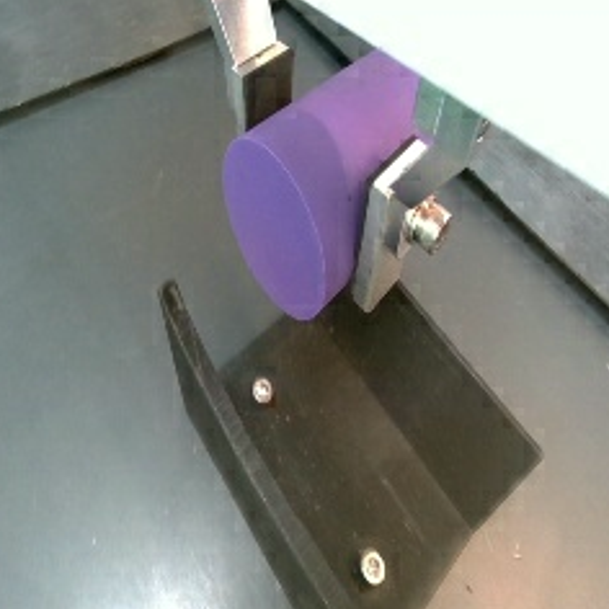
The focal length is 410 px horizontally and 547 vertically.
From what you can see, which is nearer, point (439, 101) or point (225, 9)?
point (439, 101)

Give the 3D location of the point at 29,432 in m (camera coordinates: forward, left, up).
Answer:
(0.183, 0.129, -0.045)

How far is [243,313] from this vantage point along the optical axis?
0.226 meters

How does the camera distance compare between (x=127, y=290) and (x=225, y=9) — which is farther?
(x=127, y=290)

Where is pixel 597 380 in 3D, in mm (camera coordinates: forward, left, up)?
(235, -167, -33)

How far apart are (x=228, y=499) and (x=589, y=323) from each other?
0.749 ft

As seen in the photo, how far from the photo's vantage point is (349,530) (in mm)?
176

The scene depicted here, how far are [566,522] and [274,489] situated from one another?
154mm

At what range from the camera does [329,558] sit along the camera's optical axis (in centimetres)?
17.0

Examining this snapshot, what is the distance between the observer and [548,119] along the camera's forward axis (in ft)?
0.211

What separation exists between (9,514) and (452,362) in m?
0.202

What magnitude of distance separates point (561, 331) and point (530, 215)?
0.197ft

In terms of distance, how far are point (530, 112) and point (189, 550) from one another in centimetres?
17.0

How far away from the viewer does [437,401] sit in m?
0.190

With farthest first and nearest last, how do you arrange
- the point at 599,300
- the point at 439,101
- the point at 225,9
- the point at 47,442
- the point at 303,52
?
the point at 303,52 > the point at 599,300 > the point at 47,442 > the point at 225,9 > the point at 439,101

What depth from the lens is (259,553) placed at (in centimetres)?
17.4

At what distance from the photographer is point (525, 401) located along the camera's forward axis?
0.732 ft

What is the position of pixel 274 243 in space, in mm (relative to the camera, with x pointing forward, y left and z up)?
(139, 10, 16)

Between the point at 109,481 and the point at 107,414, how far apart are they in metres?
0.025

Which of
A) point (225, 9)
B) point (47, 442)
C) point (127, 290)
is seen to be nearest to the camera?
point (225, 9)

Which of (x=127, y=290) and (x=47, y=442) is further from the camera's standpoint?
(x=127, y=290)

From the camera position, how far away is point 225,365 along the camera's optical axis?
20.4 cm

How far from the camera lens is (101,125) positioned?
27.8 centimetres
